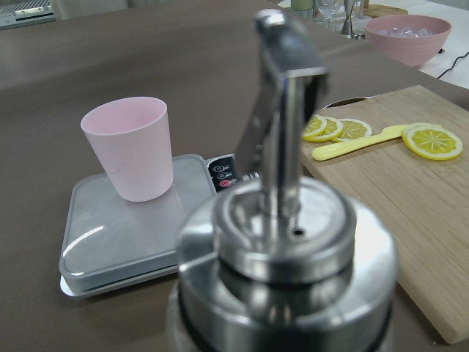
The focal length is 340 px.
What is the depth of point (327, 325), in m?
0.11
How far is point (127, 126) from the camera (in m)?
0.34
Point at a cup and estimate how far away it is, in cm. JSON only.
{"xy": [116, 139], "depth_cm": 27.7}
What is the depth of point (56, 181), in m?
0.45
